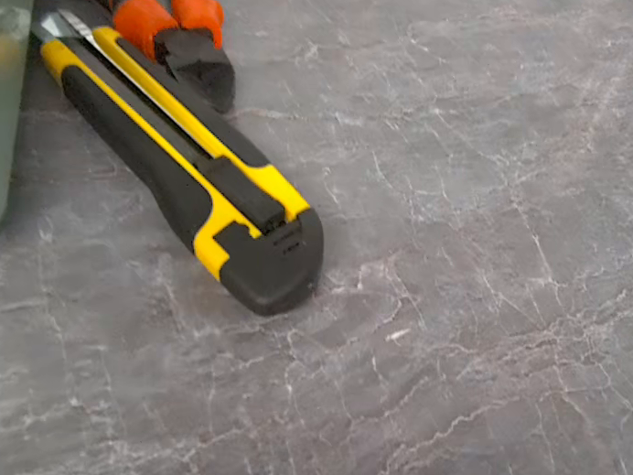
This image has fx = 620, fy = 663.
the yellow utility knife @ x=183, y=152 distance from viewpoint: 0.225 m.
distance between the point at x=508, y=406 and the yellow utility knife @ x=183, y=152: 0.135 m.
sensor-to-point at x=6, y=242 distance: 0.218 m.
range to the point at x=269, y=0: 0.334 m.
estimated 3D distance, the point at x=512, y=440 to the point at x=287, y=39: 0.209 m.
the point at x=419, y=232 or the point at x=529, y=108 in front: The point at x=419, y=232.
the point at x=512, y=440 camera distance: 0.181 m.
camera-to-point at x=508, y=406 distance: 0.189 m.
